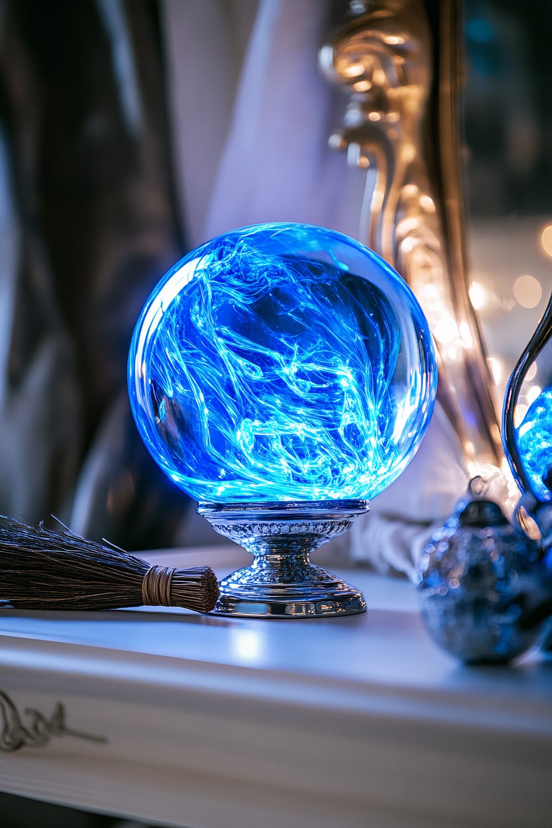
the ornate silver stand camera depth - 609 millimetres
point x=313, y=354 distance from lens - 560 millimetres
depth reading for point x=254, y=518 - 588 millimetres
closest between point x=460, y=11 and point x=344, y=301 - point x=344, y=301
point x=254, y=518 distance from the ornate silver stand at x=284, y=558 - 34 millimetres
Distance (point x=344, y=301, point x=460, y=11) - 267 millimetres
